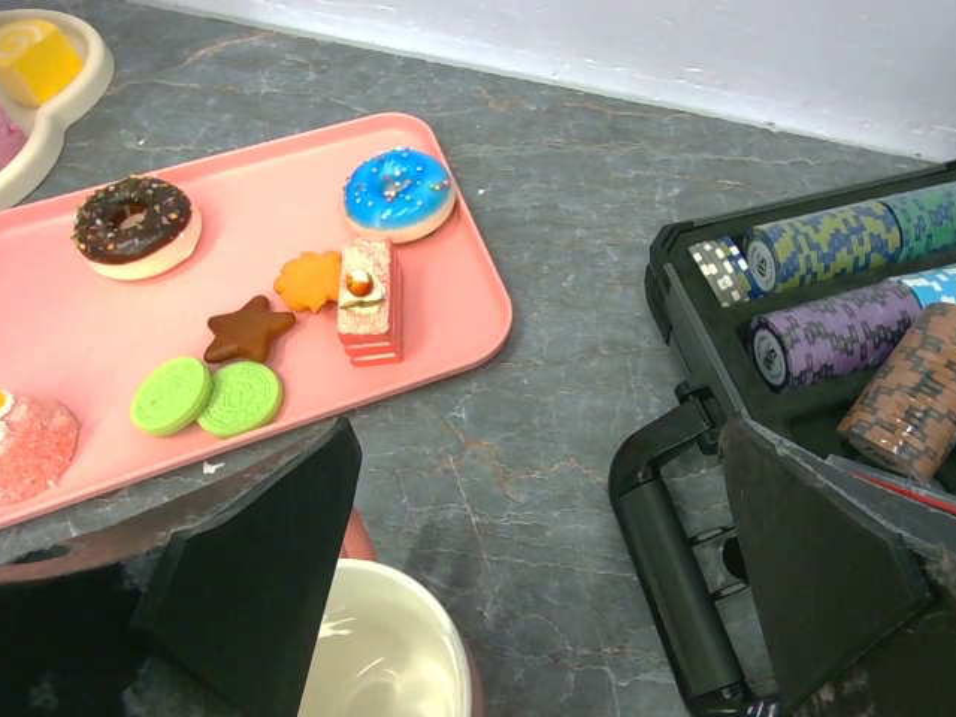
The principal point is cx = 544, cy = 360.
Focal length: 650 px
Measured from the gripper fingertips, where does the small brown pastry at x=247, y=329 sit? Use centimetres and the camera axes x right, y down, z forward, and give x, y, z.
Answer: (-16.2, -3.4, 20.5)
